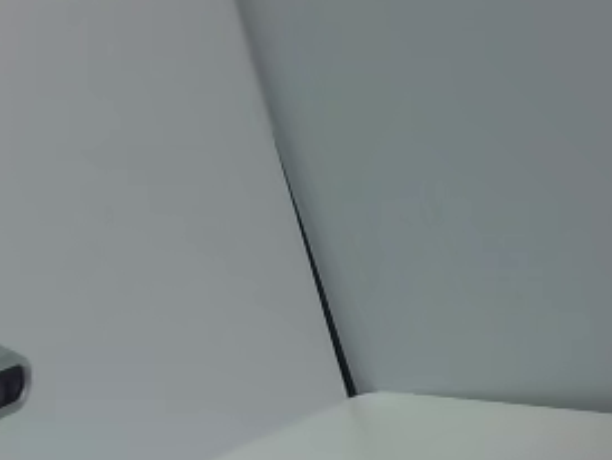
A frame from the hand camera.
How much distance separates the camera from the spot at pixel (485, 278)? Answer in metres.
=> 0.907
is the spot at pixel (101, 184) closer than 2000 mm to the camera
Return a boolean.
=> true
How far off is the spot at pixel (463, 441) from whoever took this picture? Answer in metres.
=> 0.873
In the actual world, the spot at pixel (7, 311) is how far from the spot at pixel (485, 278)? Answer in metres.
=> 0.326
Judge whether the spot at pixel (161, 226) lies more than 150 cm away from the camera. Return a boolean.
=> false
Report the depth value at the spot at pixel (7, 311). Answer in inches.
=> 36.3
